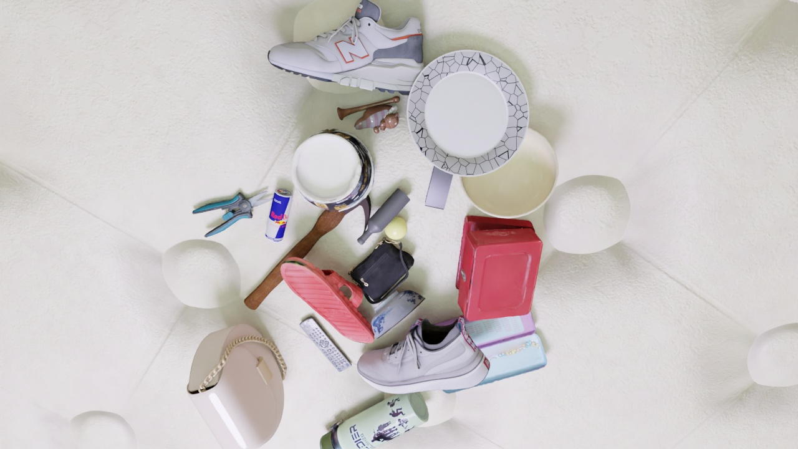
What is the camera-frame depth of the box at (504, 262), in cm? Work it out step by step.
Edge pixels: (496, 217), (496, 318)
Actual span parallel to the image plane ≈ 17.3 cm
Span in pixels = 318 - 217 = 101 px
Focal length ≈ 570 px
Depth = focal length * actual span / span in pixels = 570 * 17.3 / 101 = 97.6 cm
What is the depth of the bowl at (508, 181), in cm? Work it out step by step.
Edge pixels: (474, 205), (552, 147)
Actual span parallel to the image plane ≈ 15.5 cm
Span in pixels = sqrt((552 - 474)^2 + (205 - 147)^2) = 97 px
Depth = focal length * actual span / span in pixels = 570 * 15.5 / 97 = 91.1 cm
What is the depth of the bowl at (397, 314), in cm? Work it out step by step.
Edge pixels: (374, 337), (423, 296)
Actual span parallel to the image plane ≈ 11.5 cm
Span in pixels = sqrt((423 - 374)^2 + (337 - 296)^2) = 64 px
Depth = focal length * actual span / span in pixels = 570 * 11.5 / 64 = 102.4 cm
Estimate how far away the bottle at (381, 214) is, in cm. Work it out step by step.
Edge pixels: (405, 193), (358, 243)
Actual span parallel to the image plane ≈ 11.6 cm
Span in pixels = sqrt((405 - 358)^2 + (243 - 193)^2) = 69 px
Depth = focal length * actual span / span in pixels = 570 * 11.6 / 69 = 95.8 cm
